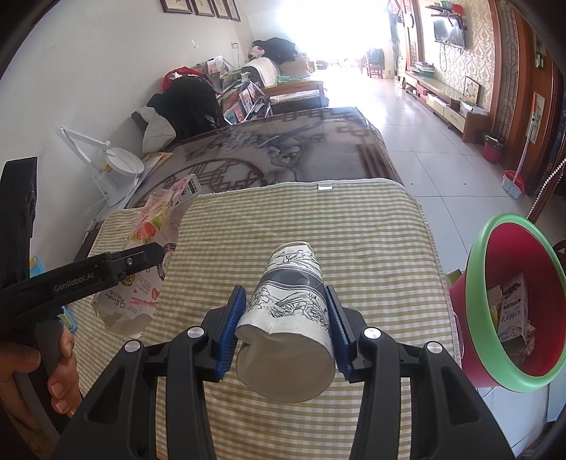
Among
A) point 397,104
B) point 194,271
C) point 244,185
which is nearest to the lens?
point 194,271

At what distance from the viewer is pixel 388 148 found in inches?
64.91

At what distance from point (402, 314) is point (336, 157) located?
0.32 m

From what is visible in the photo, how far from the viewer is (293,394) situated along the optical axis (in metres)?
0.08

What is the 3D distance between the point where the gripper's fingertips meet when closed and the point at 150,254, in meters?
0.10

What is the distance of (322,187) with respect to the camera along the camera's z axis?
356mm

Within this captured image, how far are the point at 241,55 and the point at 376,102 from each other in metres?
1.88

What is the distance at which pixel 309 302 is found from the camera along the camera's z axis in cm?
9.3

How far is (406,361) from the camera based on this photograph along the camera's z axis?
0.06m

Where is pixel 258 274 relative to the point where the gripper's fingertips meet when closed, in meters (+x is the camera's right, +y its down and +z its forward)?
(-0.034, 0.010, 0.156)

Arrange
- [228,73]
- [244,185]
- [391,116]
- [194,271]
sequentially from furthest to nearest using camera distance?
1. [391,116]
2. [228,73]
3. [244,185]
4. [194,271]

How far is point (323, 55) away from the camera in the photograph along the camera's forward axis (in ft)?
11.76

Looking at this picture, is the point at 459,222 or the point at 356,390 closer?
the point at 356,390

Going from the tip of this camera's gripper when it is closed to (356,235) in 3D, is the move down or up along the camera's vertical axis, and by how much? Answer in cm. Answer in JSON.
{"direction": "up", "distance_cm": 4.0}

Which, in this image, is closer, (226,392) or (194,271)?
(226,392)

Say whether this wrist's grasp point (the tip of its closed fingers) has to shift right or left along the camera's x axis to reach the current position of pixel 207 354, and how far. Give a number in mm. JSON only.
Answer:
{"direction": "left", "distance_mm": 29}

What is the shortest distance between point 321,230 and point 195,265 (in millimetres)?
199

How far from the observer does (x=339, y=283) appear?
251 mm

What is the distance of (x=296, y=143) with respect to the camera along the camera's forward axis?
482 mm

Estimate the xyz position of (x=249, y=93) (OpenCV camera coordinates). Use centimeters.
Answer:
(-26.3, -111.9, 140.3)

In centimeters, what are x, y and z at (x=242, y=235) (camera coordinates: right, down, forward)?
(-6.4, -0.5, 33.4)

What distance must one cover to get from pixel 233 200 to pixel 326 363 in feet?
1.17

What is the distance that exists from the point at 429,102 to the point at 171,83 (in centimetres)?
293.5

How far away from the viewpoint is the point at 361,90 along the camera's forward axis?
280.2cm

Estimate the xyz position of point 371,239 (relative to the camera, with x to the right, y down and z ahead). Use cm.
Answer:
(11.9, 0.1, 27.5)

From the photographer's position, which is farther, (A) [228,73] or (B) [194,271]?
(A) [228,73]

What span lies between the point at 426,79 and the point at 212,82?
9.623 feet
